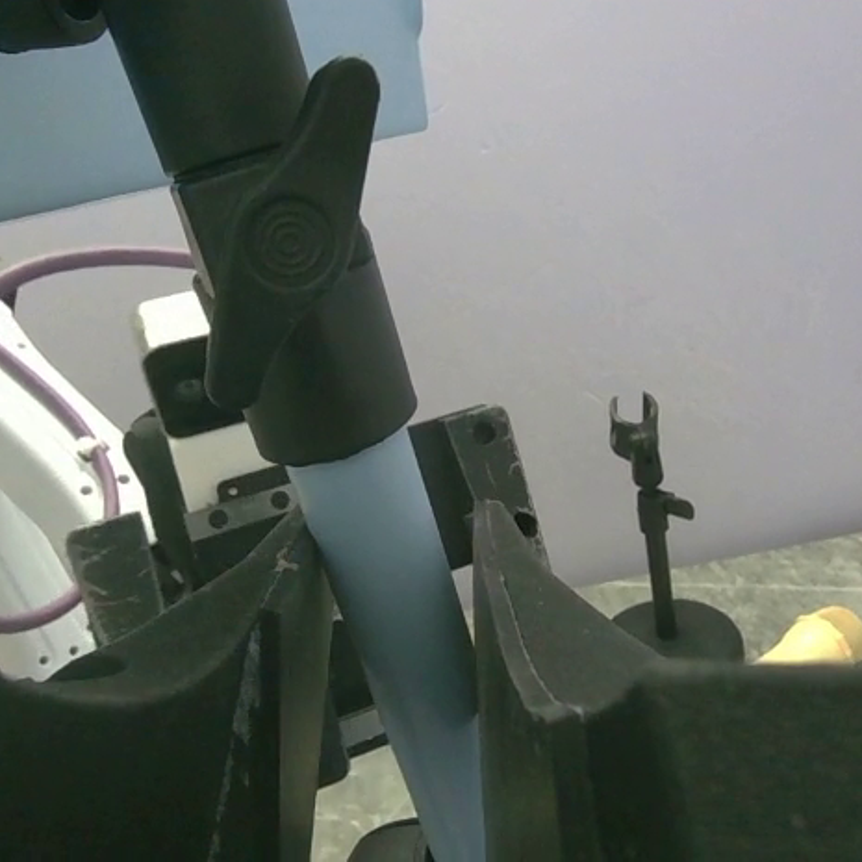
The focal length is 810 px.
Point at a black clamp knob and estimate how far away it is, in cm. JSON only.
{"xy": [273, 221], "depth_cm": 9.7}
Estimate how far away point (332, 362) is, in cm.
10.7
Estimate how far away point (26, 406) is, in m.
0.40
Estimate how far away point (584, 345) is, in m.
0.74
